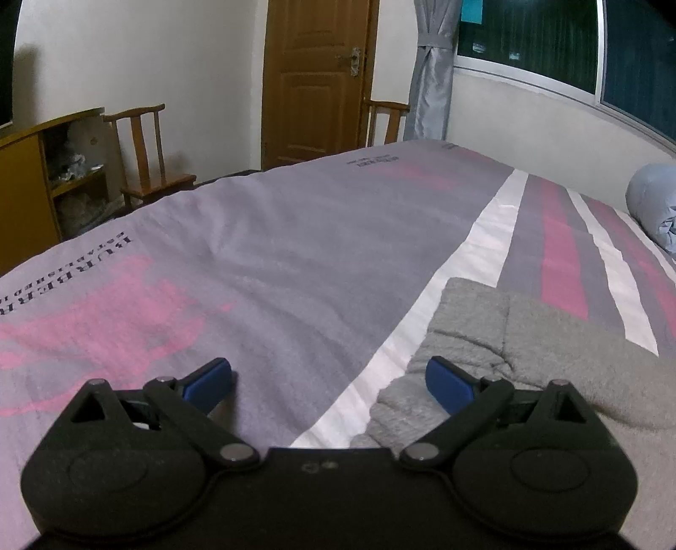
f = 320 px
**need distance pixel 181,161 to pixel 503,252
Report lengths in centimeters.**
roughly 178.3 centimeters

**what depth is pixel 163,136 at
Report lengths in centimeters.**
About 139.3 centimeters from the camera.

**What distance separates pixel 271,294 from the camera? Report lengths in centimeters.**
It's about 20.8 centimeters away.

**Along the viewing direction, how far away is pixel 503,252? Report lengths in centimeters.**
Roughly 30.5 centimeters.

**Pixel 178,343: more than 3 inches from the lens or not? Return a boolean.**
True

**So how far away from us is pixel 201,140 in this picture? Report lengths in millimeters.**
1615 millimeters.

